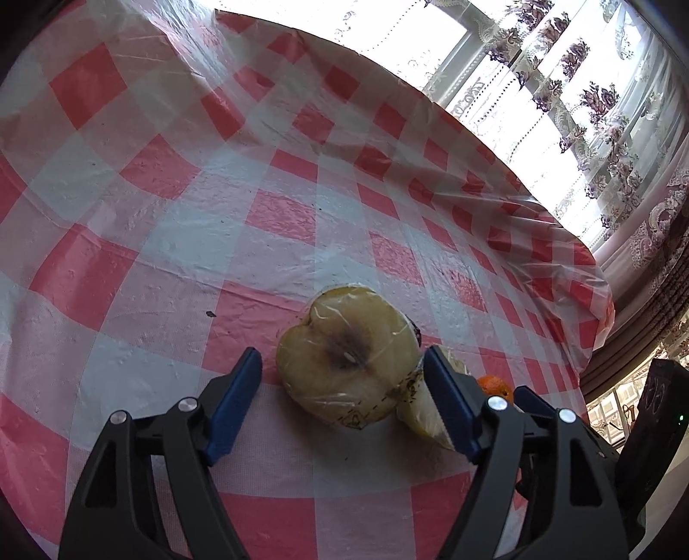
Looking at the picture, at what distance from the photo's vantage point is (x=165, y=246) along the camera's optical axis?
0.435ft

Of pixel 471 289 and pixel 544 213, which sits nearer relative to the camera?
pixel 471 289

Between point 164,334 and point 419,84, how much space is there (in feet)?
2.305

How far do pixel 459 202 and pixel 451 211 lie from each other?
0.027 meters

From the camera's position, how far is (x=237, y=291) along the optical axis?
0.142 m

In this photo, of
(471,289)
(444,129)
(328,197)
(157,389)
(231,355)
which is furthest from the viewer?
(444,129)

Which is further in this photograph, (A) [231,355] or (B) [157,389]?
(A) [231,355]

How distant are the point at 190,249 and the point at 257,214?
6.6 cm

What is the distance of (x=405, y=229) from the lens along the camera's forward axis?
1.007 feet

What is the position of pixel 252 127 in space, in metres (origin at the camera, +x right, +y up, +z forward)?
(-0.105, 0.180, 0.257)

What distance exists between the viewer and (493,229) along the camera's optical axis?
508mm

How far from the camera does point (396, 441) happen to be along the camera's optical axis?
0.128 m

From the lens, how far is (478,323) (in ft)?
0.851

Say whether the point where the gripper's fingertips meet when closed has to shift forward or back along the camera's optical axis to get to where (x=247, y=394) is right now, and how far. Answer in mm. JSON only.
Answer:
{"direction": "back", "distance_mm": 36}

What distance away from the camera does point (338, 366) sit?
0.108 m

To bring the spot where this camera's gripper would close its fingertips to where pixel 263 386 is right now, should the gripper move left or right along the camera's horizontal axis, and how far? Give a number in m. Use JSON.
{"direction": "left", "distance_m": 0.038}

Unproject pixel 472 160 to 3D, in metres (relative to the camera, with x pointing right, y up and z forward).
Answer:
(0.276, 0.262, 0.476)

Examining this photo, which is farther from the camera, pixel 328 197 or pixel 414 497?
pixel 328 197

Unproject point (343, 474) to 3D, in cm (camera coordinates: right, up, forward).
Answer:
(0.0, -9.2, 10.4)

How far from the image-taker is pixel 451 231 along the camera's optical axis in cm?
41.1

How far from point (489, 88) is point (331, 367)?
2.251 feet

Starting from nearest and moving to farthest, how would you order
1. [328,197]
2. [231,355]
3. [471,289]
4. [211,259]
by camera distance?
[231,355], [211,259], [328,197], [471,289]

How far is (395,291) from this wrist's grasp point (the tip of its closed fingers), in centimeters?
10.1

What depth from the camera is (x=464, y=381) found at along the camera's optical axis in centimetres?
8.9

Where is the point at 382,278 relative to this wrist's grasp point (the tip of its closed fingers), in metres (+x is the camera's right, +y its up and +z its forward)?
(0.033, 0.039, 0.088)

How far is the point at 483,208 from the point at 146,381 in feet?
1.938

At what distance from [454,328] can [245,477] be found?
207 millimetres
